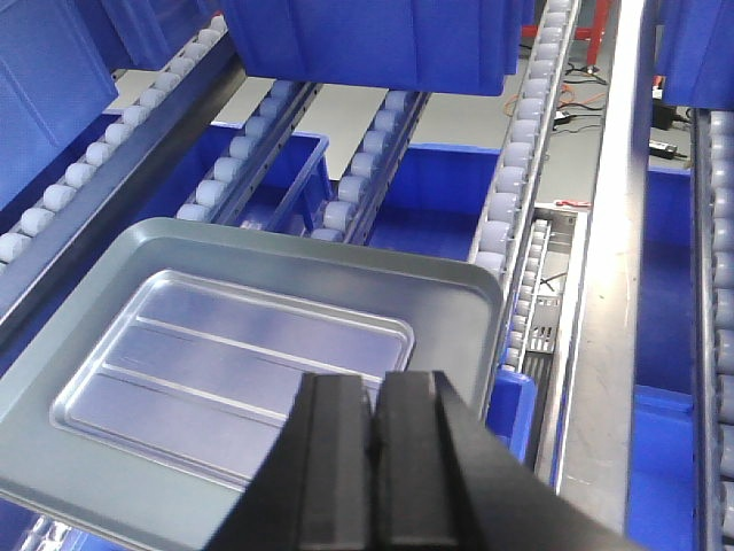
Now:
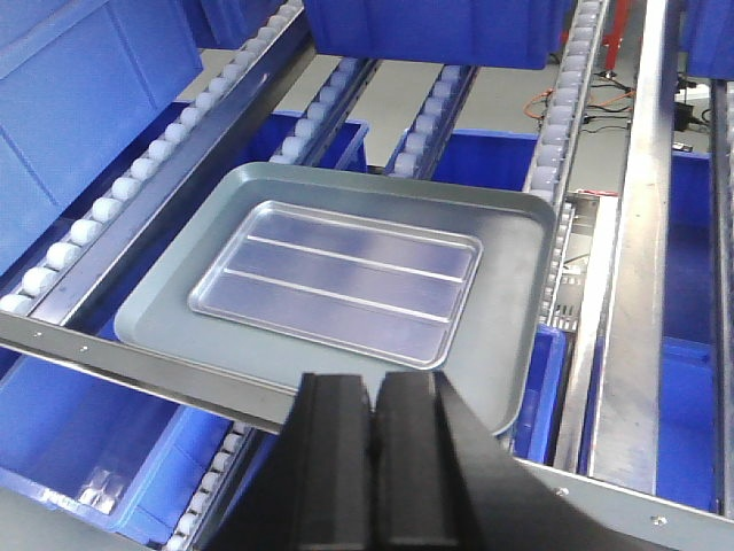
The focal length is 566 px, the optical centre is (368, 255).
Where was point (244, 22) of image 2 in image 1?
[165, 41]
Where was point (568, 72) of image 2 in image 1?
[527, 100]
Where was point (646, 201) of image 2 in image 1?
[611, 279]
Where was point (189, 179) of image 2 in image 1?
[79, 239]
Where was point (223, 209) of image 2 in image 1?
[113, 279]
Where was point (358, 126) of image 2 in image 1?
[316, 141]
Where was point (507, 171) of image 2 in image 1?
[477, 188]
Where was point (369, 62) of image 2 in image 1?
[307, 85]
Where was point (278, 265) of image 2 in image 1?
[168, 358]
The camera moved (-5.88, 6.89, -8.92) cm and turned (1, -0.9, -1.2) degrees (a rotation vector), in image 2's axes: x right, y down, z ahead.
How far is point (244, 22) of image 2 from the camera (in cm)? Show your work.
In image 1: (165, 41)
Lens distortion: small
Without the rotation = (165, 41) rotated by (-1, 0.9, 1.2) degrees = (181, 49)
Parallax in x = 181 - 244 = -63 px
Pixels from centre = 181 - 368 = -187 px
Depth = (focal length * move right - pixels from centre * move ahead) / parallax = (566 * (-5.88) - (-187) * (-8.92)) / (-63) = (-3328.08 - 1668.04) / (-63) = -4996.12 / (-63) = 79.3 cm
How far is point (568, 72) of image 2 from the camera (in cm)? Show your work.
In image 1: (527, 100)
Lens distortion: small
Without the rotation = (527, 100) rotated by (-1, 0.9, 1.2) degrees = (539, 113)
Parallax in y = 113 - 72 = 41 px
Pixels from centre = 113 - 255 = -142 px
Depth = (focal length * move down - pixels from centre * move ahead) / parallax = (566 * 6.89 - (-142) * (-8.92)) / 41 = (3899.74 - 1266.64) / 41 = 2633.1 / 41 = 64.2 cm
